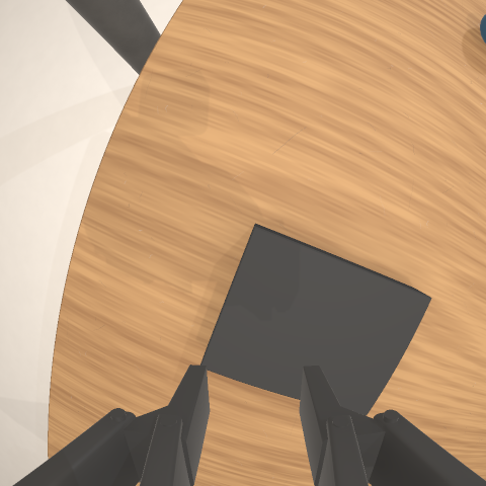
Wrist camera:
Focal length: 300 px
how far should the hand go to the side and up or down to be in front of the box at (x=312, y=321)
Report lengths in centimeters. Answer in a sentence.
Pointing the fingers straight at the box at (x=312, y=321) calls for a shift of 3 cm right and 0 cm up.
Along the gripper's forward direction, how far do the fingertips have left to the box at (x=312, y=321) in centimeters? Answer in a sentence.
The box at (x=312, y=321) lies ahead of the gripper tips, along the gripper axis, by 6 cm.
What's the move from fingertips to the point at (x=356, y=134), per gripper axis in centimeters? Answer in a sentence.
The gripper-frame move from the fingertips to the point at (x=356, y=134) is 7 cm right, 12 cm up and 9 cm forward.
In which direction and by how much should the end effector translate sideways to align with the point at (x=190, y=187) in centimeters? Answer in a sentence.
The left/right displacement of the point at (x=190, y=187) relative to the tool tip is 4 cm left.
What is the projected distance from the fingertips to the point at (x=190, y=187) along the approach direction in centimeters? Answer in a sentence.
Ignoring sideways offset, the point at (x=190, y=187) is ahead of the fingertips along the approach axis by 9 cm.
